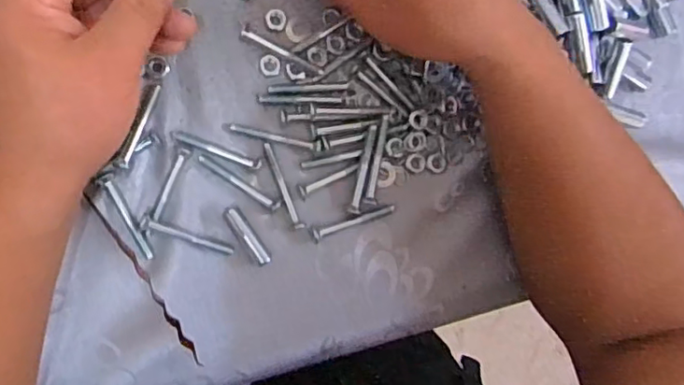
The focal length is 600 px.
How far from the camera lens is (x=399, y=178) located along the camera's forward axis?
383mm

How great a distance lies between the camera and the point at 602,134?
33.6cm

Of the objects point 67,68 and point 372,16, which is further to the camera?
point 372,16

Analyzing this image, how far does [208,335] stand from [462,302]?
0.537 ft

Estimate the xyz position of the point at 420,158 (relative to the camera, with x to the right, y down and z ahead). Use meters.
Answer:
(0.050, -0.022, 0.387)

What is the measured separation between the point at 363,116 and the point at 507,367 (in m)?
0.960

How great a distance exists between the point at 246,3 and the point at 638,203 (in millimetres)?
255

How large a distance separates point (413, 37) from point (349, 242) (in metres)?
0.131

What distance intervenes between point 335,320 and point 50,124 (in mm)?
205

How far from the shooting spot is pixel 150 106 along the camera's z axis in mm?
349

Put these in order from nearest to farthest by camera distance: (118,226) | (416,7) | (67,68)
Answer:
1. (67,68)
2. (416,7)
3. (118,226)

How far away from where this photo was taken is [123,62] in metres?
0.268

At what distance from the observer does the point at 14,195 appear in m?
0.260

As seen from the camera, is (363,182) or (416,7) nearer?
(416,7)

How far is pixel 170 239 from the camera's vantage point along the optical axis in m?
0.352

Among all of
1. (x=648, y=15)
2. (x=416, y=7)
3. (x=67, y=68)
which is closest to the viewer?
(x=67, y=68)

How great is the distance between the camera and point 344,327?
37.6 cm

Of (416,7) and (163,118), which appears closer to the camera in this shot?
(416,7)

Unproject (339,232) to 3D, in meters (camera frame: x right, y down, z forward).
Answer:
(-0.002, 0.025, 0.374)

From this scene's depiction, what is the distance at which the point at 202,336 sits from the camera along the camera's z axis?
356mm

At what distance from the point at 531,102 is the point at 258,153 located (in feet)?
0.520

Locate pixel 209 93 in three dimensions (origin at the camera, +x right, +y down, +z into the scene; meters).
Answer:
(-0.081, -0.060, 0.359)

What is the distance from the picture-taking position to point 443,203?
38.9 centimetres
